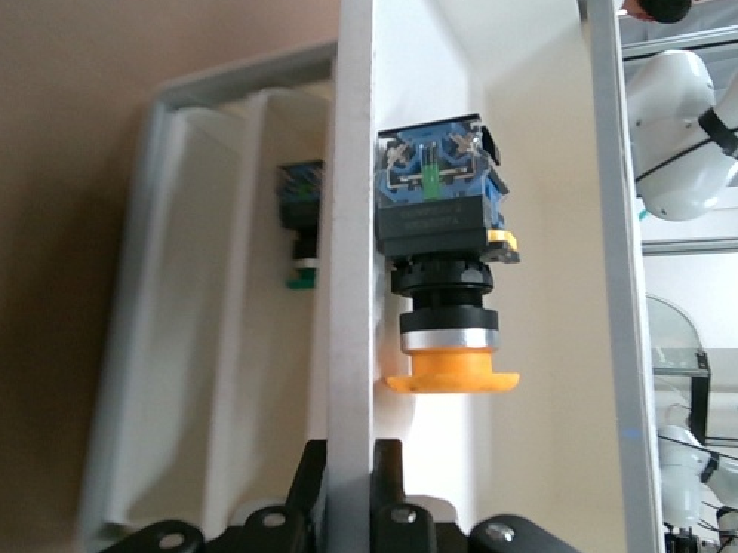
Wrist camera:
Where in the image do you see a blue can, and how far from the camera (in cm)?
Can't see any blue can.
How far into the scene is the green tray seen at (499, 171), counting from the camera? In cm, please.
Not in frame.
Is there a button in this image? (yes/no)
Yes.
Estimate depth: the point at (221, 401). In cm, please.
Around 30.1 cm.
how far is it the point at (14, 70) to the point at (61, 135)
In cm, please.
Around 3.9 cm.
